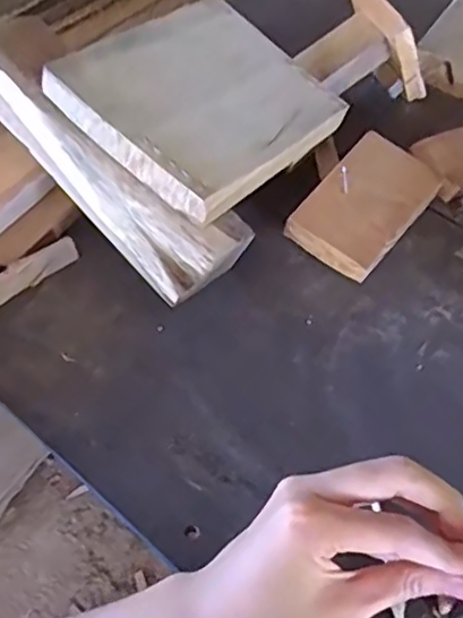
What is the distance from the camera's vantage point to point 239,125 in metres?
0.46

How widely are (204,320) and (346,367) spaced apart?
0.319 ft

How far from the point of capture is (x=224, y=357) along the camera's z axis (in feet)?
1.39

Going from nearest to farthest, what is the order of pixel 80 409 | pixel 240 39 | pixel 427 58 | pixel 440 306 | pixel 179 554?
pixel 179 554, pixel 80 409, pixel 440 306, pixel 240 39, pixel 427 58

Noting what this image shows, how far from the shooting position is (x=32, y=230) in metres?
0.47

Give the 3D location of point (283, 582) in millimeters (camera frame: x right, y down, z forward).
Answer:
(22, 117, 280)

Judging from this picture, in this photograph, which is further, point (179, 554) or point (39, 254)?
point (39, 254)

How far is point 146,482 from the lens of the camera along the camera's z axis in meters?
0.38

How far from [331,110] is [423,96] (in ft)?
0.43

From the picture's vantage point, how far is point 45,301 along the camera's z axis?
445mm

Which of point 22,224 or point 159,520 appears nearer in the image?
point 159,520

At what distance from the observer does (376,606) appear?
0.29m

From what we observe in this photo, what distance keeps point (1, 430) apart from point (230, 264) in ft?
2.64

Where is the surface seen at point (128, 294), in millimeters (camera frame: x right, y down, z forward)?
(-69, -9, 449)

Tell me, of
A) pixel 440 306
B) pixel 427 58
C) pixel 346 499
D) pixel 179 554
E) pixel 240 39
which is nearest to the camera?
pixel 346 499

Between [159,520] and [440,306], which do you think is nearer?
[159,520]

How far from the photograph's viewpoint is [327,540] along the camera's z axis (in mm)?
274

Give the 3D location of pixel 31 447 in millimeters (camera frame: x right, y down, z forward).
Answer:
(-338, 234, 1113)

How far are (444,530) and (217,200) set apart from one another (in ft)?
0.76

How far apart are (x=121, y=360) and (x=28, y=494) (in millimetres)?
809

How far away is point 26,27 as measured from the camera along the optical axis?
0.50 metres

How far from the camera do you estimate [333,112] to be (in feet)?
1.63

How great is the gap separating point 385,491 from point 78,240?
287 mm
